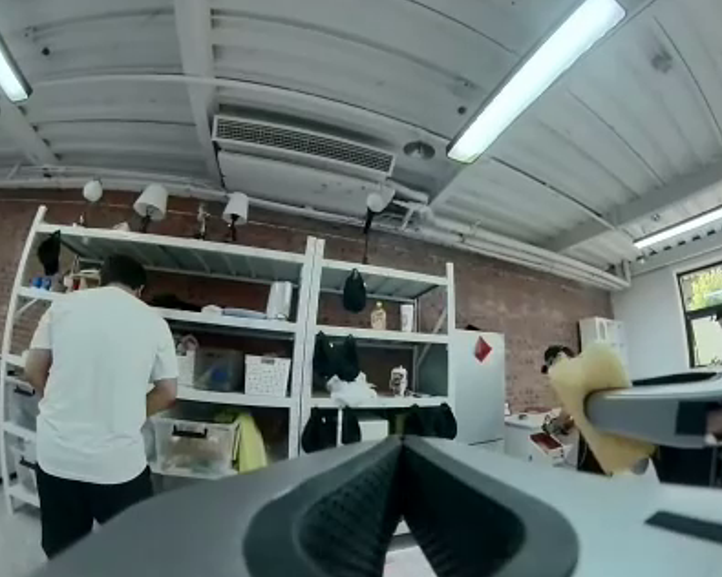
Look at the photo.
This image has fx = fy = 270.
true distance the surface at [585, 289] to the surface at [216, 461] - 4.68 m
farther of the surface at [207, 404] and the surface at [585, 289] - The surface at [585, 289]
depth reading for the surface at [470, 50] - 1.18 m
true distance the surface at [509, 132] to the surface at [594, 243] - 2.43 m
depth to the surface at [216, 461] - 1.18 m
